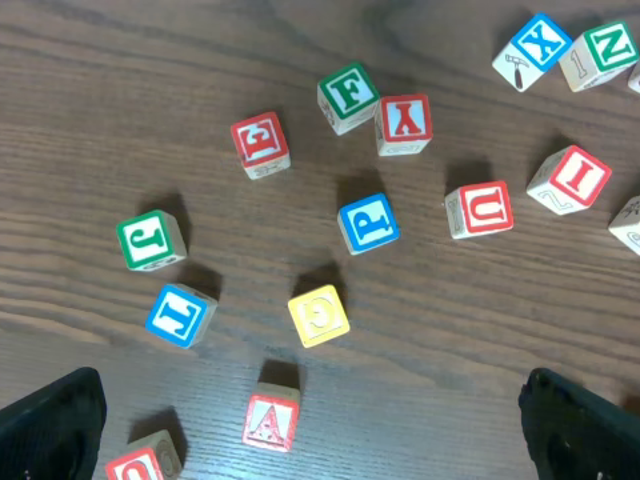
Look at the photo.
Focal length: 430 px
Input: To get to the green-lettered cube at pixel [150, 232], must the red-lettered cube at pixel [256, 132] move right or left in the picture?
(a) left
(b) right
Output: a
Input: Which way, left or right, should the yellow cube at pixel [315, 307] be dragged across the image to reach the green-lettered cube at pixel [150, 232]?
(a) left
(b) right
Output: a
Input: Compared to the green-lettered cube at pixel [150, 232], is the red-lettered cube at pixel [256, 132] down or up on screen?
(a) up
(b) down
Output: a
Input: When the green-lettered cube at pixel [150, 232] is moved to the yellow cube at pixel [315, 307], is the motion up or down in the image?
(a) down
(b) up
Output: a
